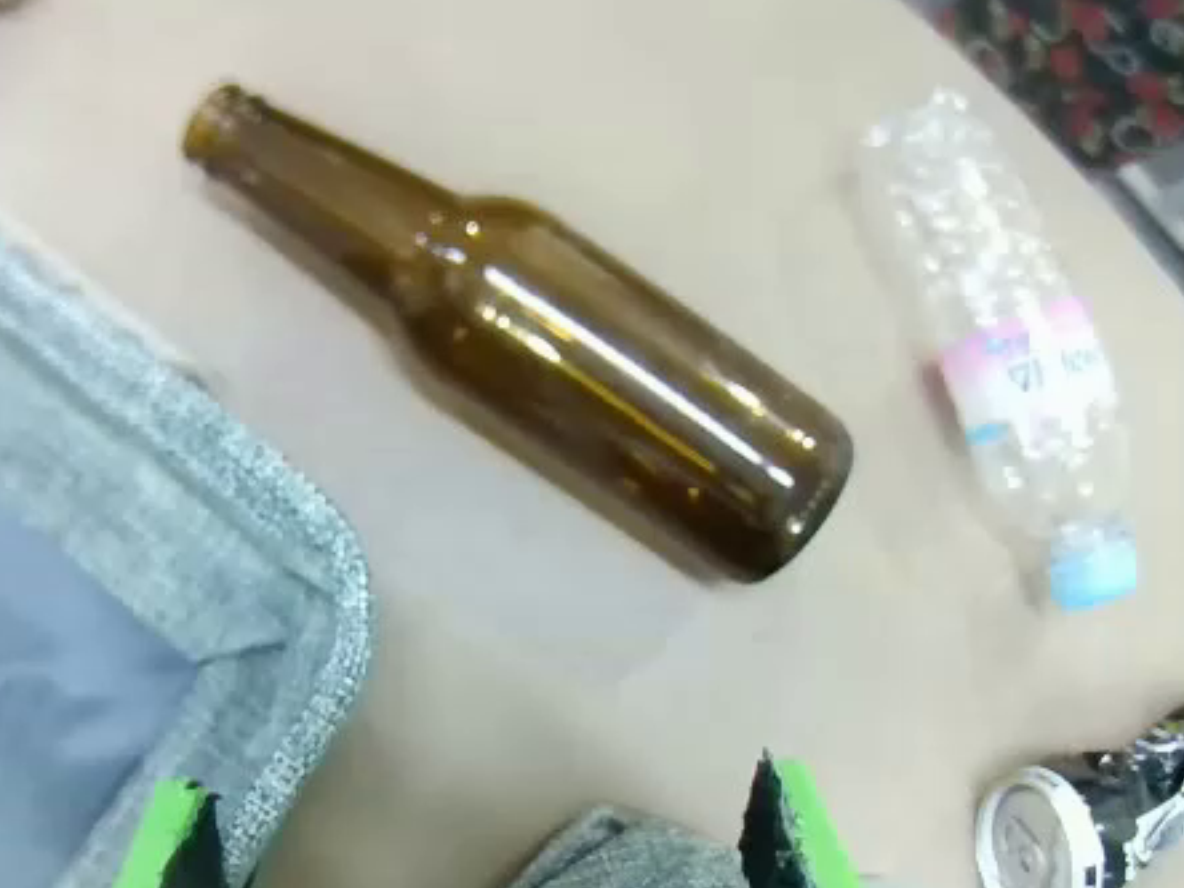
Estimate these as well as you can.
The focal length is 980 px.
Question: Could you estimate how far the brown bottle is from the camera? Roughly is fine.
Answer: 23 cm

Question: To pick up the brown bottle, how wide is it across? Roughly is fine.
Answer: 5 cm

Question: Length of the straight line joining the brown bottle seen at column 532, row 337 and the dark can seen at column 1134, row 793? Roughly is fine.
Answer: 23 cm

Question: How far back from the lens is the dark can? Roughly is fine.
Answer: 25 cm

